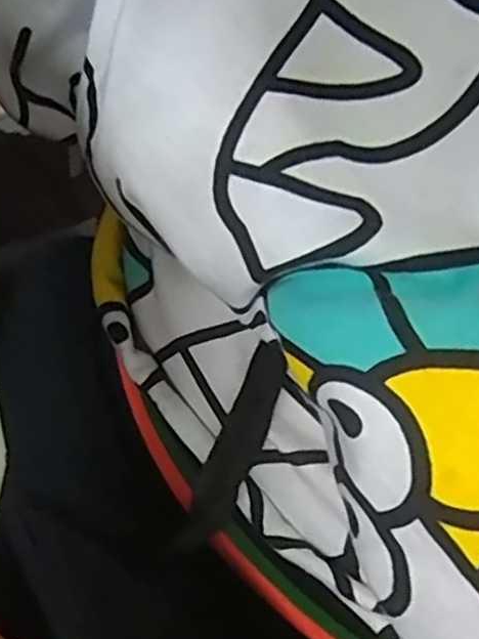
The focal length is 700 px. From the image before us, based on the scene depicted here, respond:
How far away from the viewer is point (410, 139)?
0.614 feet

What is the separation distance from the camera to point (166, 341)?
0.788 ft

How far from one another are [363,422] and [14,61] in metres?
0.21

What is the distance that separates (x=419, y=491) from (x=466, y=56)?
10.2 cm

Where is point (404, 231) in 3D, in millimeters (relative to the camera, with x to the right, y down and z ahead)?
(38, -20, 181)

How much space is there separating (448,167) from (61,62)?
18.5 centimetres

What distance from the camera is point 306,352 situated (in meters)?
0.18

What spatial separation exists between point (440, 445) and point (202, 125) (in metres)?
0.10

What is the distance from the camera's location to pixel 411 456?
0.524 ft

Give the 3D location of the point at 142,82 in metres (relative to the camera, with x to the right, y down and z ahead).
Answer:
(-0.029, -0.068, 0.205)

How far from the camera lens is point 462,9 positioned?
0.594ft

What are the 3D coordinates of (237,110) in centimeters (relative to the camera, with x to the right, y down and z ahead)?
(-0.2, -5.5, 19.4)

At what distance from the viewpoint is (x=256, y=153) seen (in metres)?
0.19

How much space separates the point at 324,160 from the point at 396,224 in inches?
0.96

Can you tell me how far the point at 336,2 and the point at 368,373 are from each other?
0.10 meters

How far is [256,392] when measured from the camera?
212 mm

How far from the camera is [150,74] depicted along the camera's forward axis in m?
0.20

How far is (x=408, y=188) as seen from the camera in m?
0.18
